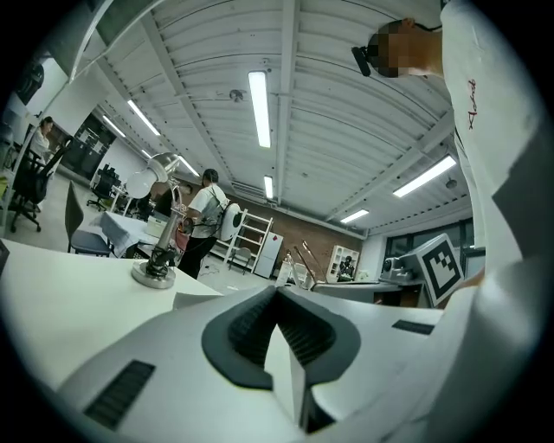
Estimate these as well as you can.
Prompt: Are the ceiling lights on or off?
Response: They are on.

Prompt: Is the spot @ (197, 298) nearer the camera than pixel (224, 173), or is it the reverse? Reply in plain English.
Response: The spot @ (197, 298) is closest.

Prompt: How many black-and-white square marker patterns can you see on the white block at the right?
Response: There is one marker pattern visible on it.

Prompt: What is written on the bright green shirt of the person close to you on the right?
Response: The shirt is white, not green.

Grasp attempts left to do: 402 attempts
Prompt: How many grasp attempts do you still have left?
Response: I have 402 grasp attempts left.

